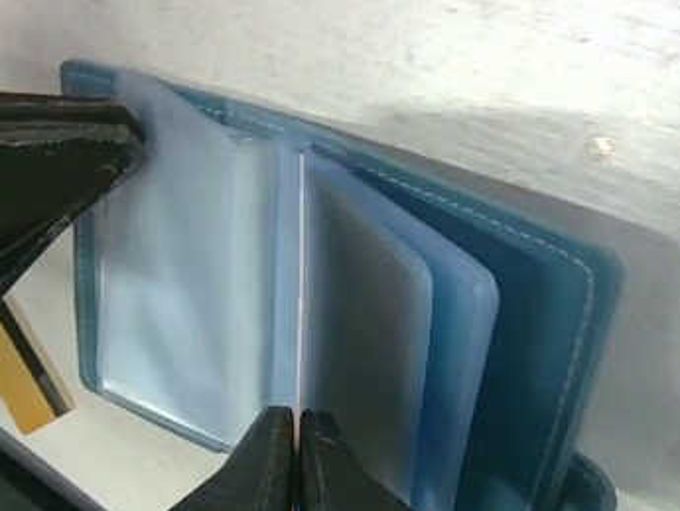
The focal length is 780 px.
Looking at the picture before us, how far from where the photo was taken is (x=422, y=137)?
0.155 metres

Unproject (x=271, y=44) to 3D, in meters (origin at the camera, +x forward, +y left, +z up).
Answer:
(0.169, 0.015, 0.045)

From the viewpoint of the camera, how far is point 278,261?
0.177 metres

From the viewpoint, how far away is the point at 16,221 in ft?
0.615

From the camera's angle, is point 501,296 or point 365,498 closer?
point 365,498

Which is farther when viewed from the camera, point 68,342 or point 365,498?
point 68,342

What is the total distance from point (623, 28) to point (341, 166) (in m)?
0.060

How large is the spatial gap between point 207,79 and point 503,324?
89mm

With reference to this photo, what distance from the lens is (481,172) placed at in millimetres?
150

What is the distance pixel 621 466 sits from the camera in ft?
0.499

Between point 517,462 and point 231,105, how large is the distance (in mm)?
100

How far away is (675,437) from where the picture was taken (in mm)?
144

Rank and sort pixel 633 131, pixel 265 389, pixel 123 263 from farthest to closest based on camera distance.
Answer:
pixel 123 263 → pixel 265 389 → pixel 633 131

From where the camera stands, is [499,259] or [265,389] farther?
[265,389]

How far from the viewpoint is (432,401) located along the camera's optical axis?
0.153 metres

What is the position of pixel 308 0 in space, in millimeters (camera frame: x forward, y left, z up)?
(160, 6, 51)

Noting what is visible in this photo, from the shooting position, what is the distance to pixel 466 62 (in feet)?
0.475

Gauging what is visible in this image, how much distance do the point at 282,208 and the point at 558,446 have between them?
0.076m

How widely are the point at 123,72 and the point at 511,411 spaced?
0.125m

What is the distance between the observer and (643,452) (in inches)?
5.85

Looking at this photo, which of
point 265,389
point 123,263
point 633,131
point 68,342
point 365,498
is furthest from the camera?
point 68,342

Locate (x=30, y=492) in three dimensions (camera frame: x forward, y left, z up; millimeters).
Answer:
(332, 138, -105)

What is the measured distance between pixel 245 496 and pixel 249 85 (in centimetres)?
10.7
